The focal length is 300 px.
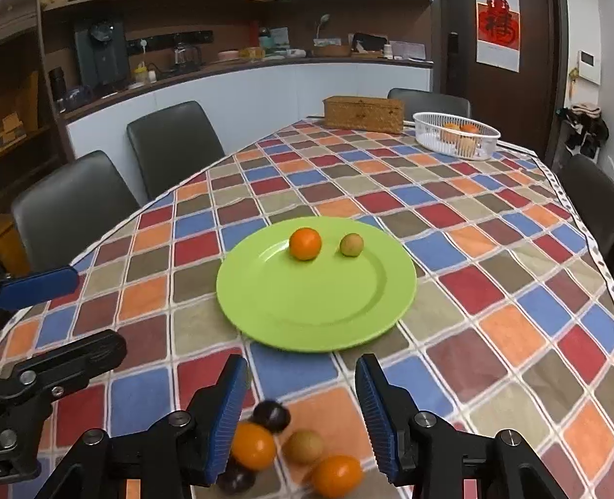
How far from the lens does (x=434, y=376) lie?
237 mm

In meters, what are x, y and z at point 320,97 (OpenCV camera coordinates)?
(0.095, -1.066, 1.927)

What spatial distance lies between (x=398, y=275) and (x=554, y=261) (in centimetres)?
28.5

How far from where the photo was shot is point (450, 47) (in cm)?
169.0

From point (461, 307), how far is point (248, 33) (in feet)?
8.057

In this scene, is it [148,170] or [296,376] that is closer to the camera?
[296,376]

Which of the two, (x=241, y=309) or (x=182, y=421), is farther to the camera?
(x=241, y=309)

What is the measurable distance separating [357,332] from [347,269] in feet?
0.346

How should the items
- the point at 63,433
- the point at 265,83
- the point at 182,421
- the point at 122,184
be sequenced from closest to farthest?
the point at 182,421
the point at 63,433
the point at 122,184
the point at 265,83

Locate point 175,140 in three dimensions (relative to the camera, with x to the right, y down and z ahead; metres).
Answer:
(-0.506, -0.436, 1.051)

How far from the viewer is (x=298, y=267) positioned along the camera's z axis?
14.33 inches

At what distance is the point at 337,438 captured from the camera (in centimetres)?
20.0

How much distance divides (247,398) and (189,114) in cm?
118.3

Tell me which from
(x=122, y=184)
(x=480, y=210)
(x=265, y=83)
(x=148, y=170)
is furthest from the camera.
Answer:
(x=265, y=83)

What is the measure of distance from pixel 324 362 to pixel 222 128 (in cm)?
141.0

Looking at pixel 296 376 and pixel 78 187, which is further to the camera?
pixel 78 187

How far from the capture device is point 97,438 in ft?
0.187

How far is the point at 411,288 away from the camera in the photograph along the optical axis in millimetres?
301

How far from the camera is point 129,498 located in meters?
0.147

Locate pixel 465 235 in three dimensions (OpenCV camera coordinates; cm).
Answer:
(23.8, -2.6, 41.3)

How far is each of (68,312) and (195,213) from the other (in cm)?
27.7

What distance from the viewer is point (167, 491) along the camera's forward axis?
0.151 feet

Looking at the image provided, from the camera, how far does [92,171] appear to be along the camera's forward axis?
73.7cm
